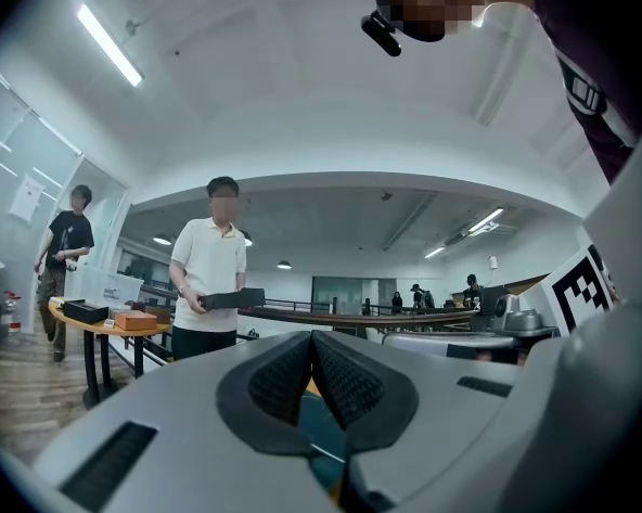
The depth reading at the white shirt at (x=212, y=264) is 2.8 feet.
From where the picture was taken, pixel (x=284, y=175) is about 5.0 feet away.
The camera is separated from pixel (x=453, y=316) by 3.4 feet.
